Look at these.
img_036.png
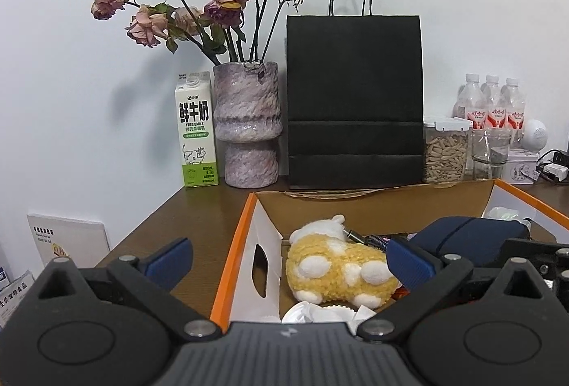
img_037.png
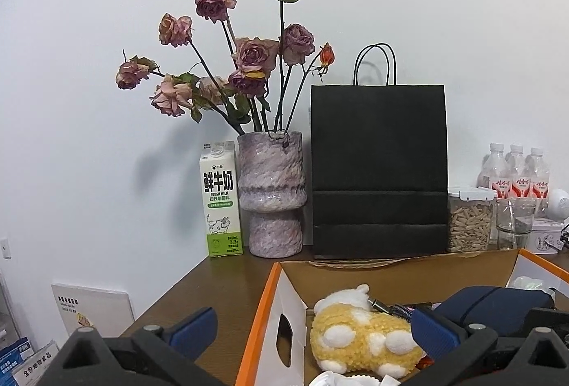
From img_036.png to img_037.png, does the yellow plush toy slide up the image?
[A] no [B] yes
A

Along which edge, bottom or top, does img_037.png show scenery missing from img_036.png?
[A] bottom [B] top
B

